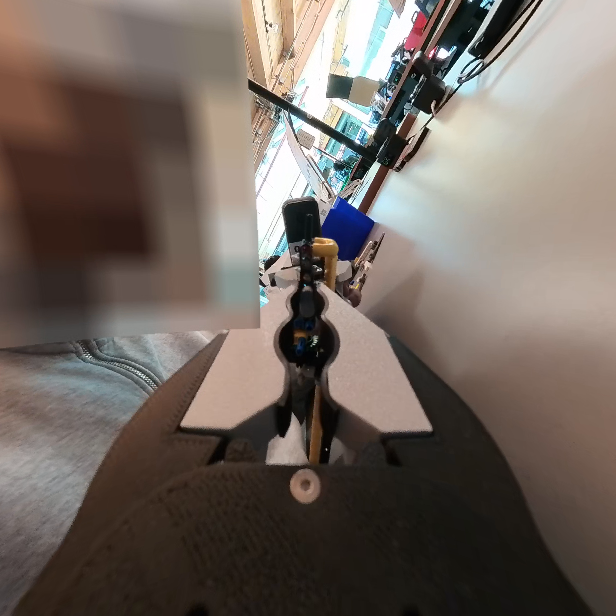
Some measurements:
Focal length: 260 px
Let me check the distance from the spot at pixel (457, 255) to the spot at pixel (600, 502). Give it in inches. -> 6.3 inches
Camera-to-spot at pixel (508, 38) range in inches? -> 12.9 inches
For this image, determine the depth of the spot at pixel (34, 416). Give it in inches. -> 6.8 inches
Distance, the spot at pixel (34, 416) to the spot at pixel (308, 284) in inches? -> 8.1 inches
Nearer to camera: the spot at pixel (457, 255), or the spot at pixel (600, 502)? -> the spot at pixel (600, 502)
